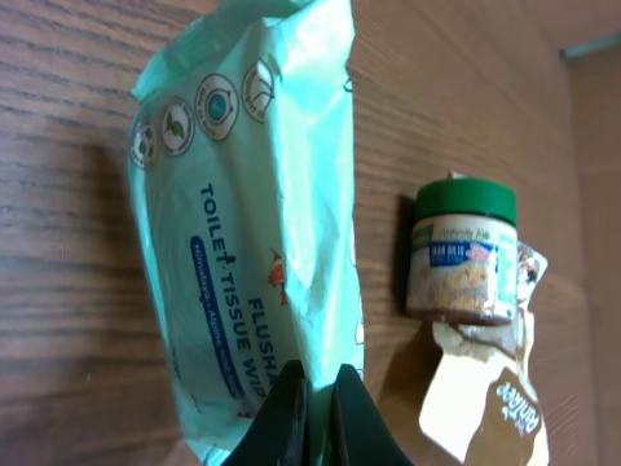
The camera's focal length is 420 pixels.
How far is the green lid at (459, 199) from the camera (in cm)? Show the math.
True size ≈ 6.2 cm
Endpoints: (417, 197), (515, 203)
Size in the image = √((515 - 417)² + (203 - 197)²) = 98 px
Distance from the camera = focal length · true size / size in the image = 420 · 6.2 / 98 = 26.6 cm
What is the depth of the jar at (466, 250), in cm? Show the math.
True size ≈ 6.3 cm
Endpoints: (411, 248), (514, 253)
Size in the image = √((514 - 411)² + (253 - 248)²) = 103 px
Distance from the camera = focal length · true size / size in the image = 420 · 6.3 / 103 = 25.7 cm
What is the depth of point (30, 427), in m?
0.127
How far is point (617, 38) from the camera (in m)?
0.657
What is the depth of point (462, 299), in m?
0.247
